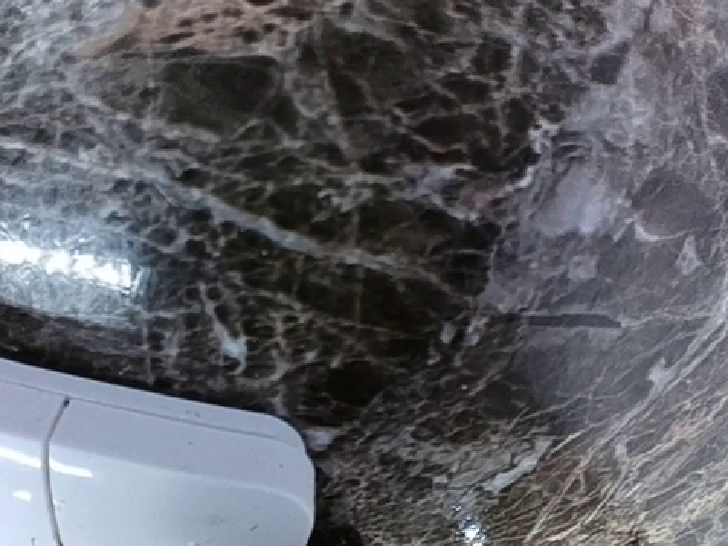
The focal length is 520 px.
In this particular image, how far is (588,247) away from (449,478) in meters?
0.046

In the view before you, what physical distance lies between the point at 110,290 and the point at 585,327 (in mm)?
69

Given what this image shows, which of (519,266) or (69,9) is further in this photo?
(519,266)

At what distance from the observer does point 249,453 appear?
2.55 inches

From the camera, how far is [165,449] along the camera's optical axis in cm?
6.1

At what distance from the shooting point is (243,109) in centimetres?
5.6

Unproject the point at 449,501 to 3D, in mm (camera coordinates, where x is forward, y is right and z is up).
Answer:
(90, 16, -42)

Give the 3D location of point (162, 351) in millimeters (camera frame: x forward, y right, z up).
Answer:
(68, -28, -11)

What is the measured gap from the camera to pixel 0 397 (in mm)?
57

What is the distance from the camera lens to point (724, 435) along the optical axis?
96 mm

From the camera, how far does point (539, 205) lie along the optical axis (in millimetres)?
65

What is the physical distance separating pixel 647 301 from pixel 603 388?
0.057ft

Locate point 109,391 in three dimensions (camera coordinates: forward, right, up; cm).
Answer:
(6.6, -3.6, -1.6)

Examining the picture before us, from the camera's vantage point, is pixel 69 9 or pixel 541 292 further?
pixel 541 292

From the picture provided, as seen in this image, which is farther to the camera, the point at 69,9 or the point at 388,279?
the point at 388,279

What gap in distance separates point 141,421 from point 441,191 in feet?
0.161

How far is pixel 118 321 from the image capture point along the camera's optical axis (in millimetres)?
65

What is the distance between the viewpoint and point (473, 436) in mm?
83

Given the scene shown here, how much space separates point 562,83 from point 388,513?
77 mm

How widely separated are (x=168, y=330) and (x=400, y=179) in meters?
0.036

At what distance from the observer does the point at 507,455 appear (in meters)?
0.086
